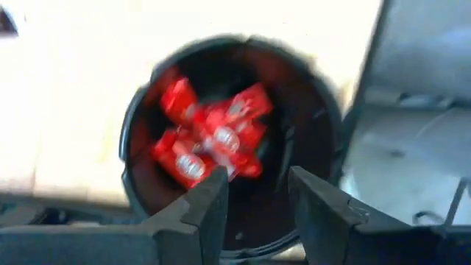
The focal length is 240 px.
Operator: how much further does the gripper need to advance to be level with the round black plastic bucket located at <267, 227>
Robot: Approximately 0.076 meters.
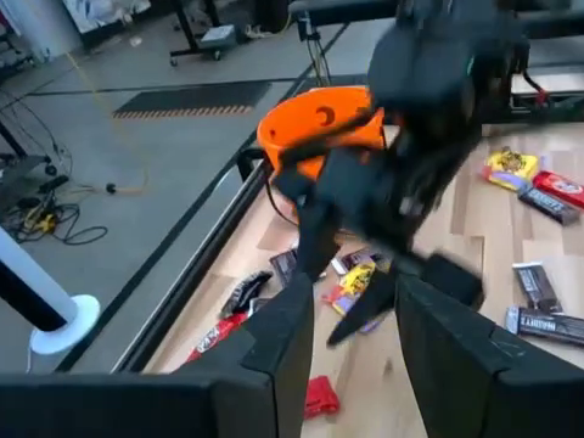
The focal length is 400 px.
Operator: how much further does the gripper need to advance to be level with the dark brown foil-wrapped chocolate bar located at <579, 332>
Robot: Approximately 0.226 meters.
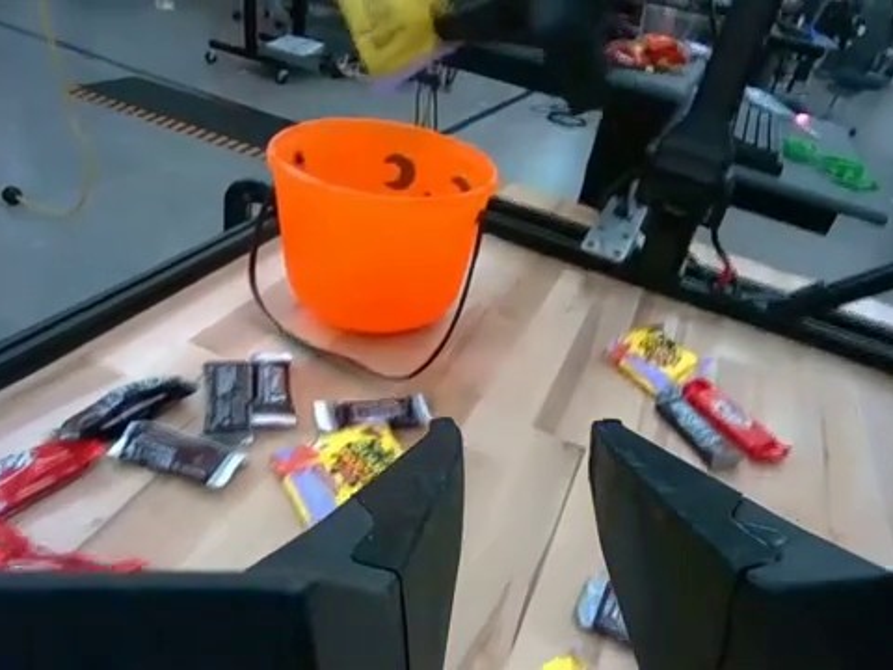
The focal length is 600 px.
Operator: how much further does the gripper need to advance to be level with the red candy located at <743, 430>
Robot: Approximately 0.329 meters.
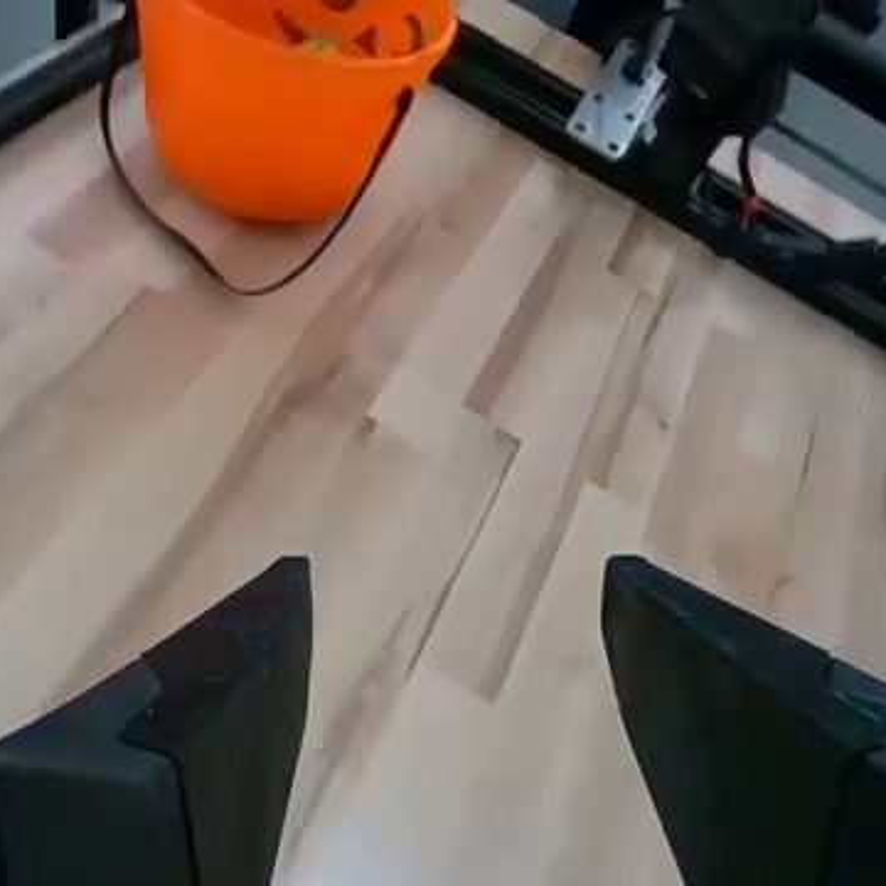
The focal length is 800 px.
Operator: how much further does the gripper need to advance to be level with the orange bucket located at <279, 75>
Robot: Approximately 0.343 meters.
